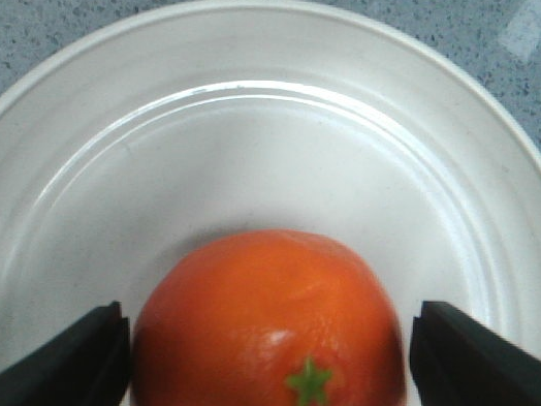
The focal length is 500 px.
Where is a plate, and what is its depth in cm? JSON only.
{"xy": [193, 123], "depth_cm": 16.5}
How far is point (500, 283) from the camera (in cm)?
16.8
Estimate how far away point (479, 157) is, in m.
0.17
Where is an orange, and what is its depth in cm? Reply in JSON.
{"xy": [268, 386], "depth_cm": 9.7}
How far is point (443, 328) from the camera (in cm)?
9.8
